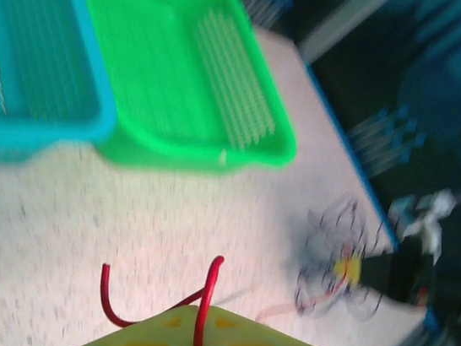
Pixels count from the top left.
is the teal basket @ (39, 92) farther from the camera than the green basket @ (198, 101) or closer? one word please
closer
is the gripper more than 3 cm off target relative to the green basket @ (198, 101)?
no
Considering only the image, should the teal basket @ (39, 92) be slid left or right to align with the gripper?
right
